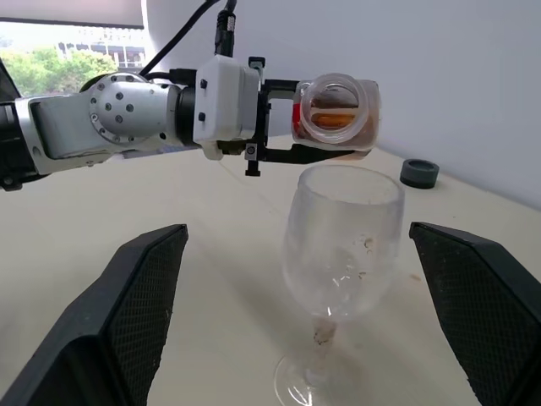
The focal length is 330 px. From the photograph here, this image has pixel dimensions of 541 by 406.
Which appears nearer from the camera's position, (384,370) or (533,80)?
(384,370)

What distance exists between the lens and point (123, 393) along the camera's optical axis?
0.204 feet

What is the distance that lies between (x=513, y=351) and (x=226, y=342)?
25.9 cm

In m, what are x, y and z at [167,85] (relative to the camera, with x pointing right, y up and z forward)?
(-0.074, 0.089, 0.254)

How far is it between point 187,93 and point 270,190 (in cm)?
33.7

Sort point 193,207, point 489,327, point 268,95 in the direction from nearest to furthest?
1. point 489,327
2. point 268,95
3. point 193,207

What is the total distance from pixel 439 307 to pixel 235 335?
0.785 feet

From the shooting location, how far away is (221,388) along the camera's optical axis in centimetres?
25.1

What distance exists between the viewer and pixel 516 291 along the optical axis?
63 mm

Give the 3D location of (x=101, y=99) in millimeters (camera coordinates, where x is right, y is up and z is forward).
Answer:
(-123, 78, 251)

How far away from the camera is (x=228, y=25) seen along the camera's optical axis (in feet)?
0.755

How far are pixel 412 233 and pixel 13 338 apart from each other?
0.330 meters

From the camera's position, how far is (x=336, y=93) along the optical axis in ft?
0.656

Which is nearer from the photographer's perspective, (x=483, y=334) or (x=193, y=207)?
(x=483, y=334)

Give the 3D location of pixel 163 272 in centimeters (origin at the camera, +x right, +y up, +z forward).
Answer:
(-2.5, -1.7, 8.1)

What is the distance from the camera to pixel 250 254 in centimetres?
40.8

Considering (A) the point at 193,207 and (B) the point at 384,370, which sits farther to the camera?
(A) the point at 193,207

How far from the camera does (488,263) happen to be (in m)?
0.070

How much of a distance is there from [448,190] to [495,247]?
613 millimetres

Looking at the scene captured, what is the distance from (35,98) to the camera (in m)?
0.249

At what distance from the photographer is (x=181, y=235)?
0.097 meters

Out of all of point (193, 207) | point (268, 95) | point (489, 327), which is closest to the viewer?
point (489, 327)
